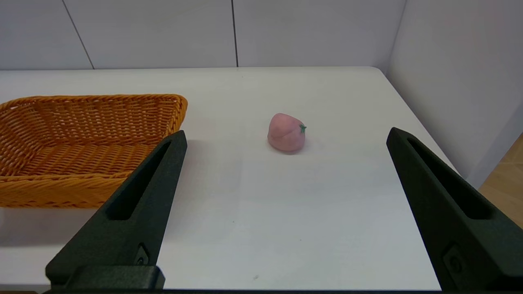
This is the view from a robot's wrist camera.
### Check whether the width of the peach is under 0.04 m. True or false?
False

### Quick one: depth of the basket? (in m) Just the number.
0.418

### How far away from the viewer does the peach sit? (in m) Just the number.
0.374

